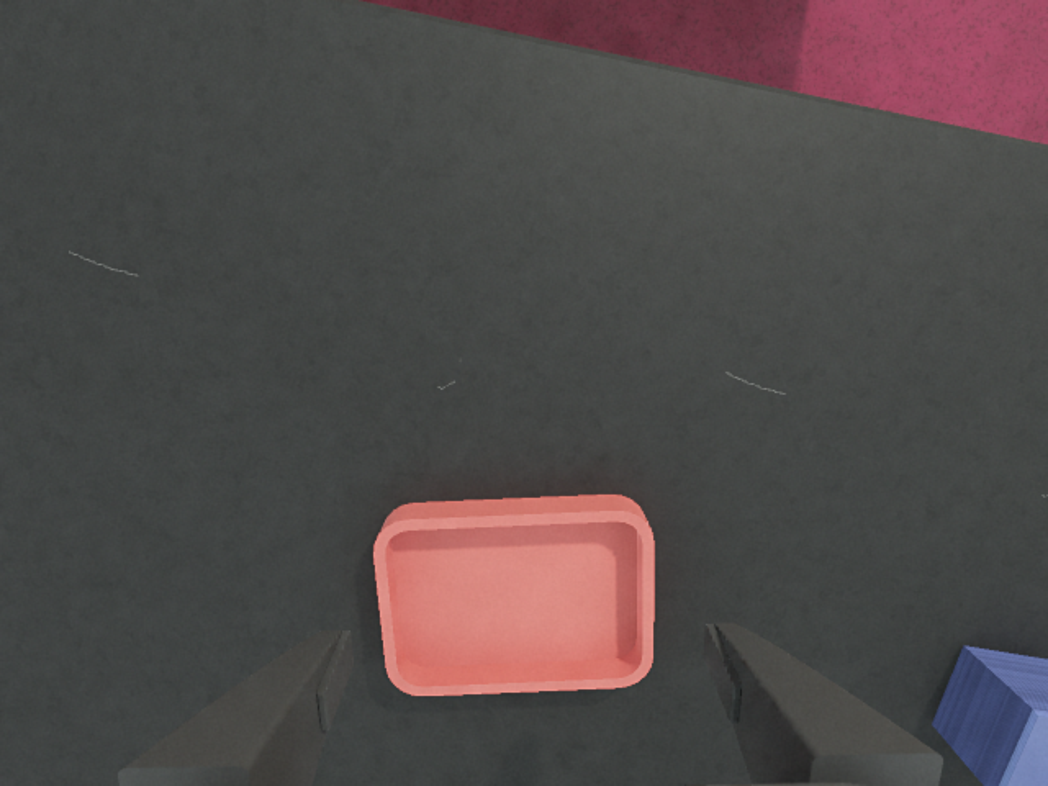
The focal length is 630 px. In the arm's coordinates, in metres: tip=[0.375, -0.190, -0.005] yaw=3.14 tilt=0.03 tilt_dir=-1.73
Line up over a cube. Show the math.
Cube: pixel (998, 716)
Going straight down, the gripper lands at: (525, 530)
Offset right in the image ≈ 0.163 m
Offset up in the image ≈ -0.064 m
Image right, in the arm's axes = (cos(yaw), sin(yaw)) = (cos(3.14), sin(3.14)) = (-1.000, 0.002)
Image up, in the arm's axes = (-sin(yaw), cos(yaw)) = (-0.002, -1.000)
Move = offset right * image right + offset up * image up = 0.163 * (-1.000, 0.002) + (-0.064) * (-0.002, -1.000) = (-0.163, 0.064) m
Goal = tip + move = (0.375, -0.190) + (-0.163, 0.064) = (0.212, -0.126) m
Distance to move = sqrt((-0.163)^2 + 0.064^2) = 0.175 m
Lined up before moving (within 0.02 m)? 0.175 >= 0.02, so no
